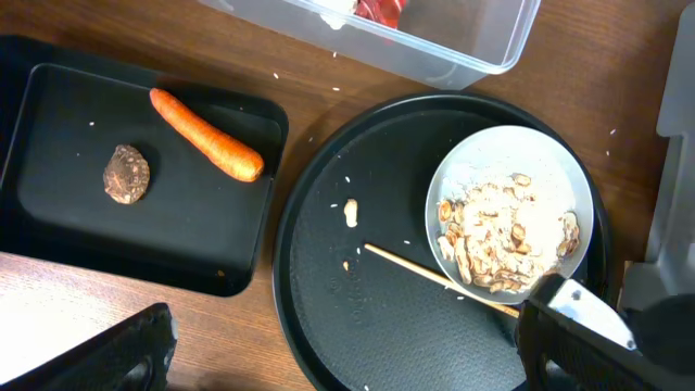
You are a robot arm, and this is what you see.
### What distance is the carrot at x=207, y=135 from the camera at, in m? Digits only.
0.335

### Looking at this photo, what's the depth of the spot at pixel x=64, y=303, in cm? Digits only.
34.4

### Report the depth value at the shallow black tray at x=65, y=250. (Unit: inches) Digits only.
13.5

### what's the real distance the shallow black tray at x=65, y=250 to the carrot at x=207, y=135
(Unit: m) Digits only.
0.183

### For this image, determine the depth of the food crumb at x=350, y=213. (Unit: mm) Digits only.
371

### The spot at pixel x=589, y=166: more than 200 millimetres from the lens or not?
Yes.

